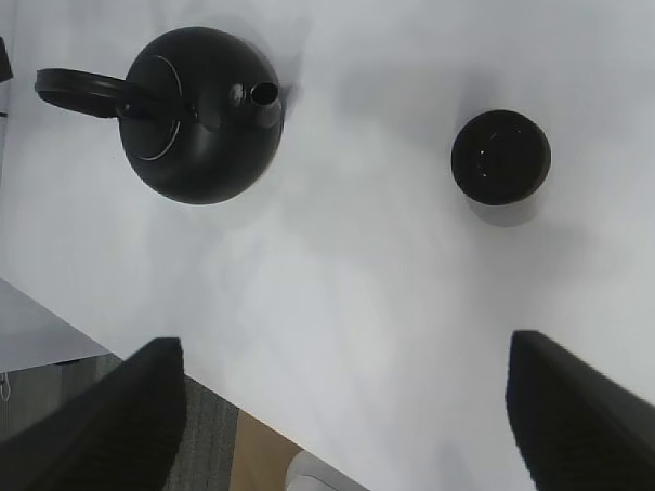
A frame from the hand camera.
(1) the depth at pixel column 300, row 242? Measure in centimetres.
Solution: Looks like 40.7 cm.
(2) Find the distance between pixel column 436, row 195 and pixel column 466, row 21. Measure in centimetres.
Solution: Somewhere around 10.8 cm.
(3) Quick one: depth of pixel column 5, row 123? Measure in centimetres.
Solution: Looks like 69.2 cm.
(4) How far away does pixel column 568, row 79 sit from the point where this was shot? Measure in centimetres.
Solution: That's 29.6 cm.
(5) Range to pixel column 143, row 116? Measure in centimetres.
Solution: Estimated at 36.1 cm.
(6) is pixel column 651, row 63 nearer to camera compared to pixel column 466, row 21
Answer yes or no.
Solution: yes
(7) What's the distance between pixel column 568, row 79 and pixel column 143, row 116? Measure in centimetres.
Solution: ~26.3 cm
